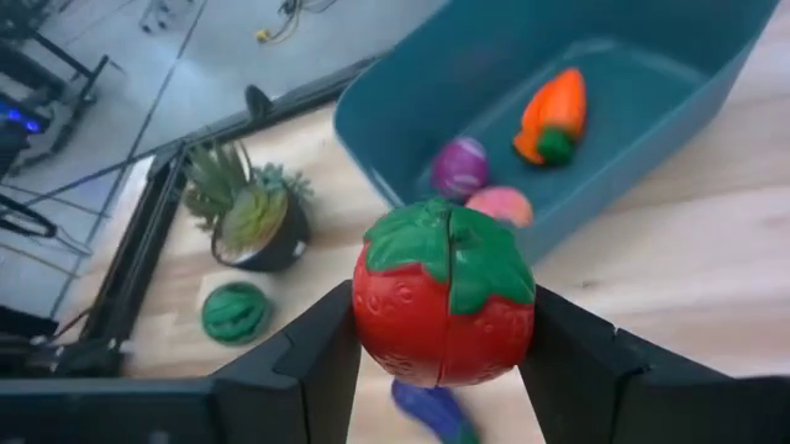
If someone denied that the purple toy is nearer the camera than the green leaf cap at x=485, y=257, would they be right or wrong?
right
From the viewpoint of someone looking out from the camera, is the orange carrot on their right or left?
right
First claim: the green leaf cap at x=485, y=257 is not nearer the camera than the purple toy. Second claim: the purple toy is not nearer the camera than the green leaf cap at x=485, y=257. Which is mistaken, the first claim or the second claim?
the first claim
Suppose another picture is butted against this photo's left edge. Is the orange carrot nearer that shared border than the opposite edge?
no
